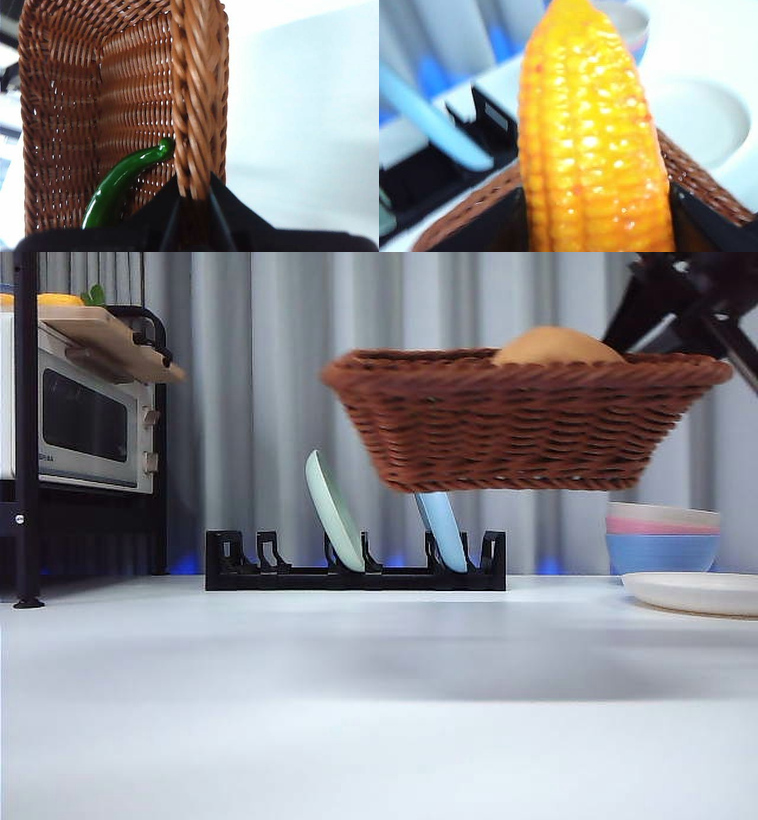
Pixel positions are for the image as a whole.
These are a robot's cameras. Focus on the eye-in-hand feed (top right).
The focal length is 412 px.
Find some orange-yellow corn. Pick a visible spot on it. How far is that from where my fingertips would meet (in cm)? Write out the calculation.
Where the fingertips would meet: pixel (599, 196), depth ~ 13.3 cm
Orange-yellow corn: pixel (593, 168), depth ~ 11.0 cm
Forward = object depth - fingertip depth = 11.0 - 13.3 = -2.3 cm
Right of the fingertips ~ -0.2 cm
Down from the fingertips ~ -1.2 cm
Distance = sqrt(forward**2 + right**2 + down**2) = sqrt((-2.3)**2 + (-0.2)**2 + (-1.2)**2) = 2.6 cm
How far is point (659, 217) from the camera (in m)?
0.114
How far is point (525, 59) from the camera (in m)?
0.123
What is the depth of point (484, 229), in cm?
9.8
